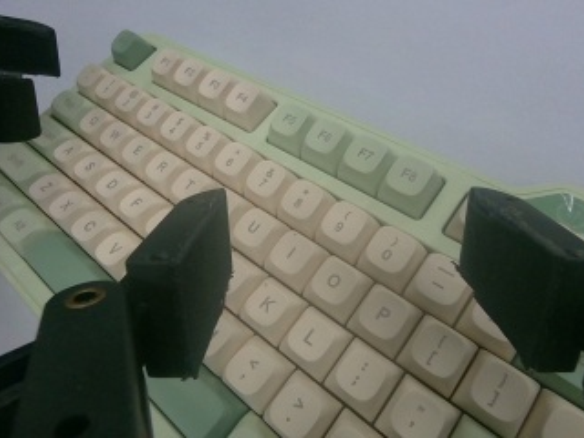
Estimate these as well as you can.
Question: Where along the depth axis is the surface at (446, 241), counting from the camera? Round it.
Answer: 13 cm

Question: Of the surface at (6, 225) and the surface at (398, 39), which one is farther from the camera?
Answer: the surface at (398, 39)

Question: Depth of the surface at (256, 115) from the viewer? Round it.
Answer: 18 cm

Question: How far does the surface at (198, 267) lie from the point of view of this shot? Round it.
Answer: 8 cm

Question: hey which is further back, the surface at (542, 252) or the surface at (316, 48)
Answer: the surface at (316, 48)

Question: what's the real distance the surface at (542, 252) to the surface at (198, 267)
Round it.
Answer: 6 cm

